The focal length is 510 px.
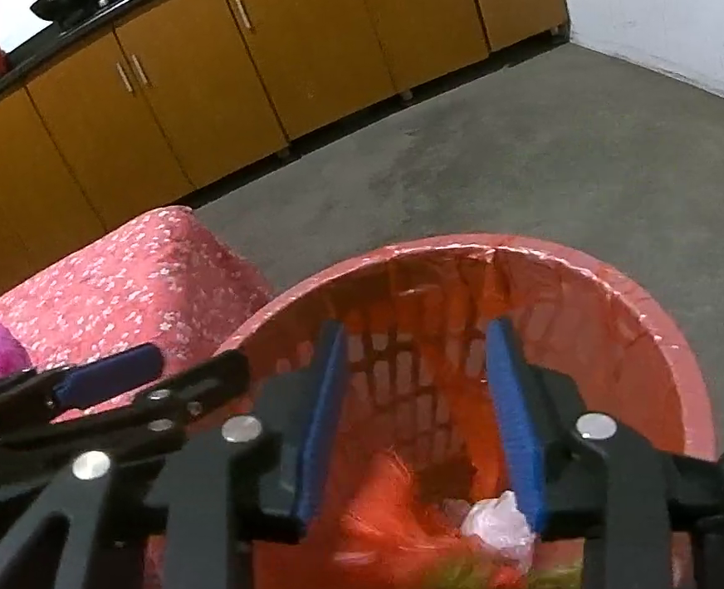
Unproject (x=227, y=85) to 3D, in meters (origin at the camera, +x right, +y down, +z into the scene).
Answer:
(-0.452, -0.658, 1.515)

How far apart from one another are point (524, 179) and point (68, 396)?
3.812 feet

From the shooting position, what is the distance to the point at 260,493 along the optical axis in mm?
76

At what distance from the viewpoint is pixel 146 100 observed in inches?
57.99

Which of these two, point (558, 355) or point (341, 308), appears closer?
point (558, 355)

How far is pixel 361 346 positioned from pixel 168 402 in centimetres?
21.4

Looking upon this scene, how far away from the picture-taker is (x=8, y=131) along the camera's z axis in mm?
1392

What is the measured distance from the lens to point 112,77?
1401 millimetres

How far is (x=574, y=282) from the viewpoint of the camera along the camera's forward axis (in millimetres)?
259

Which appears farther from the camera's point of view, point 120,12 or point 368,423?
point 120,12

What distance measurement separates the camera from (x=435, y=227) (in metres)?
1.177

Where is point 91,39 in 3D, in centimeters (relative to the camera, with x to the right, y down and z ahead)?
(-88.9, -75.6, 130.9)

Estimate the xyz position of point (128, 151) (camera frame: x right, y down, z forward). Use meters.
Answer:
(-0.806, -0.450, 1.558)

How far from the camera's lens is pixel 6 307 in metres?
0.517

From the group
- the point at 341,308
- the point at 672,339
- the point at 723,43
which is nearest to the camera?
the point at 672,339

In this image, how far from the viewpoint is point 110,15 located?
4.199 ft

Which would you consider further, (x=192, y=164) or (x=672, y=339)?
(x=192, y=164)

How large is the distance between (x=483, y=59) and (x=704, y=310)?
1360 mm

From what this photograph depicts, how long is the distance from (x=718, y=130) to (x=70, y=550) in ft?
4.539

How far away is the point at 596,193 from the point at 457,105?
2.393ft

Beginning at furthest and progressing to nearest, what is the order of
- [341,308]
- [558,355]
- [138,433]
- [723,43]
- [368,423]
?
[723,43]
[368,423]
[341,308]
[558,355]
[138,433]

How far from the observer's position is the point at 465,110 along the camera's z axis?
154.7cm

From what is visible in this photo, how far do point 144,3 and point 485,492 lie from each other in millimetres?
1589
